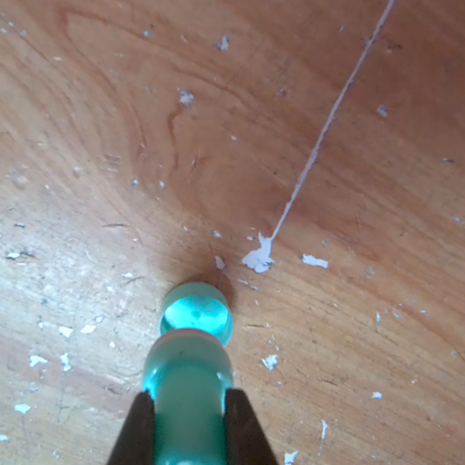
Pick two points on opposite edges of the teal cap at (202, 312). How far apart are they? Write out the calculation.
True size ≈ 2.5 cm
Endpoints: (162, 304), (232, 318)
Size in pixels = sqrt((232 - 162)^2 + (318 - 304)^2) = 71 px
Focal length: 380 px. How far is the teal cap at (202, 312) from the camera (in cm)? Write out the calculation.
Distance = focal length * true size / size in pixels = 380 * 2.5 / 71 = 13.4 cm
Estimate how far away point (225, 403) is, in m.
0.090
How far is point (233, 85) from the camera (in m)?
0.116
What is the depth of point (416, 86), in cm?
12.0
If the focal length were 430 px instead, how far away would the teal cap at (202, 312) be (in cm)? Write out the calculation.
Distance = focal length * true size / size in pixels = 430 * 2.5 / 71 = 15.1 cm
